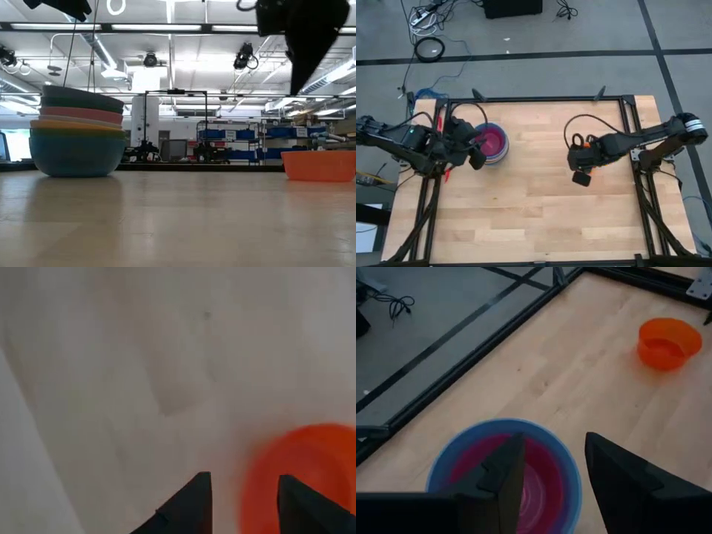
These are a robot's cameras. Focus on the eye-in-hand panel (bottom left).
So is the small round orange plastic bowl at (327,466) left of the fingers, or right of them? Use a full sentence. Horizontally, the small round orange plastic bowl at (327,466) is offset from the gripper to the right.
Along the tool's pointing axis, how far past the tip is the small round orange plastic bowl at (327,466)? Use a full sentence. The remaining forward travel before the fingers are even with the small round orange plastic bowl at (327,466) is 133 millimeters.
